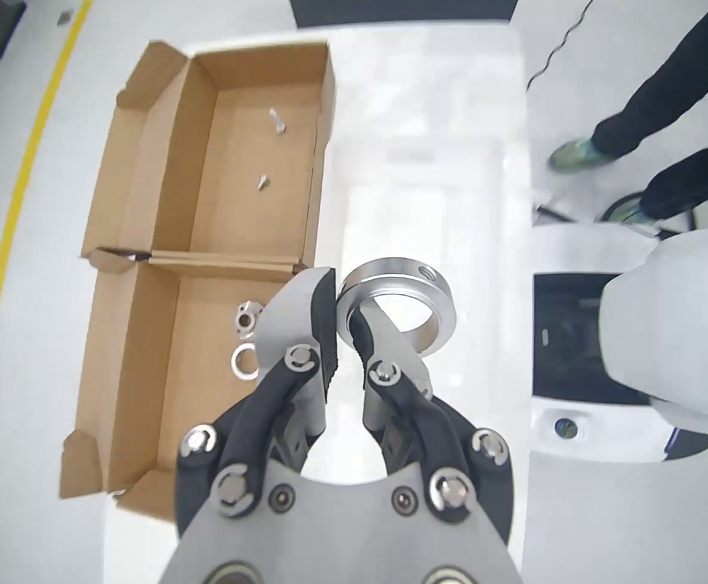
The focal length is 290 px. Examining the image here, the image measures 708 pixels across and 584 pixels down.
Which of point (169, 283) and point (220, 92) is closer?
point (169, 283)

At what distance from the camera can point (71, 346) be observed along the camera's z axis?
3.845ft

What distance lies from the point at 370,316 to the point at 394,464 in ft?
0.18

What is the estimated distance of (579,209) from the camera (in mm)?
1089

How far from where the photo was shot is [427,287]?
0.12 meters

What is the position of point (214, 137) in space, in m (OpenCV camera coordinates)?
(-0.229, -0.254, 0.460)

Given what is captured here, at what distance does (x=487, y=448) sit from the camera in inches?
2.93

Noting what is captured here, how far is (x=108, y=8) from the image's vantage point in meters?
1.47

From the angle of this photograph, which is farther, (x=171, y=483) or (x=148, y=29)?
(x=148, y=29)

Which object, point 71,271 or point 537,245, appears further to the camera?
point 71,271

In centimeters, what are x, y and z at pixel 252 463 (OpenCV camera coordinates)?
(-2.3, 3.8, 6.2)

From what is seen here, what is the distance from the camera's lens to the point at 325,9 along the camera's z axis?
3.126 ft

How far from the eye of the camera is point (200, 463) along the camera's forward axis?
0.218ft

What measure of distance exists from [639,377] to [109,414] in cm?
67.7

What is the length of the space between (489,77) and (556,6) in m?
1.45

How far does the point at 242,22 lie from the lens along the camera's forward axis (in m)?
1.37

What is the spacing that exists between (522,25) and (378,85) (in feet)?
4.47
